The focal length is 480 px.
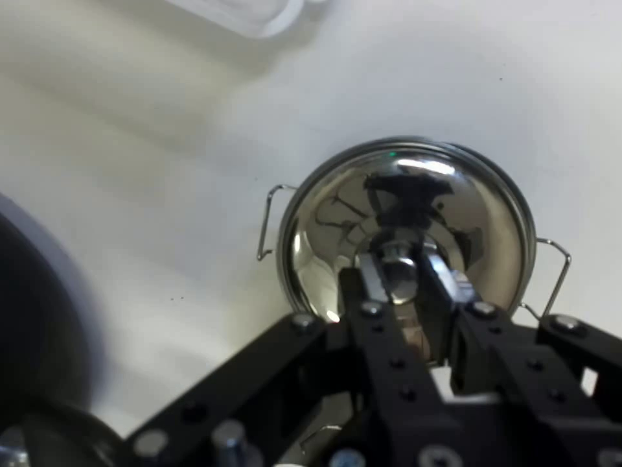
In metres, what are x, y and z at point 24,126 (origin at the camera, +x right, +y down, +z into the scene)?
(-0.141, -0.053, 0.234)

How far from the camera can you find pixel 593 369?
11.0 centimetres

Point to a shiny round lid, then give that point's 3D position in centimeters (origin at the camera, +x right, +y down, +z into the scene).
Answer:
(341,202), at (1.2, -1.2, 18.1)

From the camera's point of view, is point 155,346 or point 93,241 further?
point 155,346

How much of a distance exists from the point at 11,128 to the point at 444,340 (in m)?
0.227

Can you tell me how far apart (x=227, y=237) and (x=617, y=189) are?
18.6cm

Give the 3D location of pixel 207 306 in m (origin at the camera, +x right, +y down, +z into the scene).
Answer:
(-0.058, 0.040, 0.263)

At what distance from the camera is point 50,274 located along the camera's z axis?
26.0 cm

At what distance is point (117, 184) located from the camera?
241 millimetres

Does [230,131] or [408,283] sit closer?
[408,283]

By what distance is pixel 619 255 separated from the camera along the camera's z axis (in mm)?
227

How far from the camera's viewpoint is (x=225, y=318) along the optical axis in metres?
0.264

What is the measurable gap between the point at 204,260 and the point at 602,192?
19.5 centimetres

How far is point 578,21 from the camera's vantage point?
19.3 centimetres

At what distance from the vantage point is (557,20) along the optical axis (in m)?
0.193

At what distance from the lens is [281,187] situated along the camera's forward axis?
0.757 ft

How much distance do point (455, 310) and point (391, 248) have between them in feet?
0.151

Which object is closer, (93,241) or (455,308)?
(455,308)
